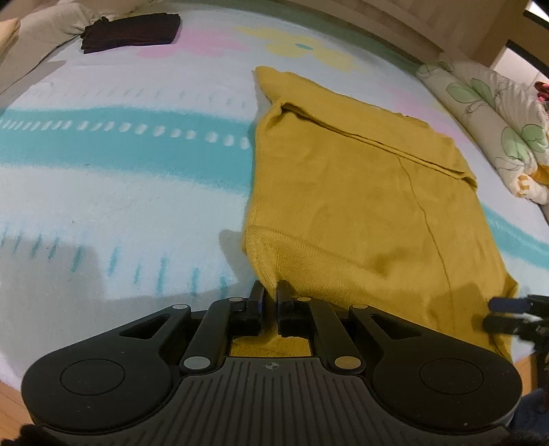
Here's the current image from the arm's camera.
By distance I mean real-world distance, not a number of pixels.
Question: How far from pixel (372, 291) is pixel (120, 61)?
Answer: Roughly 16.6 inches in a straight line.

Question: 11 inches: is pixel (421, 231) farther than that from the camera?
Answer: nope

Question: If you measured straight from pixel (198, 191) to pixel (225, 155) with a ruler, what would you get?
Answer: I'd say 1.8 inches.

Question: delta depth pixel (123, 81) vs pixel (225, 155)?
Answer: By about 1.2 inches.

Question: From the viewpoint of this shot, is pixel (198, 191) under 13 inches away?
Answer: yep

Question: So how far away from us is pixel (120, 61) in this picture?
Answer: It's roughly 10.3 inches from the lens.

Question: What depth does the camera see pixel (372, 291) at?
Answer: 6.3 inches.

